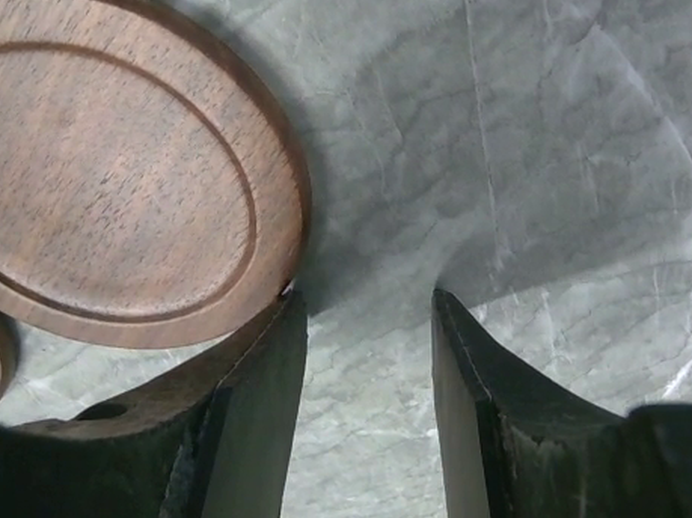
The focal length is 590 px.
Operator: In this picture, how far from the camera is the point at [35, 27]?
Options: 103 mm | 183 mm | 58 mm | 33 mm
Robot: 103 mm
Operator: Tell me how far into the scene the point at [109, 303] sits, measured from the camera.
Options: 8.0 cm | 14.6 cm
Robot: 14.6 cm
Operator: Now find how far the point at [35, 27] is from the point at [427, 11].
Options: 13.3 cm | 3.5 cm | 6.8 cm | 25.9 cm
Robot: 6.8 cm
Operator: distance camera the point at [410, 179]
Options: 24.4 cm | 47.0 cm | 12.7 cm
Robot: 12.7 cm
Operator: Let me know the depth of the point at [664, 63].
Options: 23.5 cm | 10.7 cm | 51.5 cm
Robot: 10.7 cm
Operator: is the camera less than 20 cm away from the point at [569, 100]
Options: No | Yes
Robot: Yes
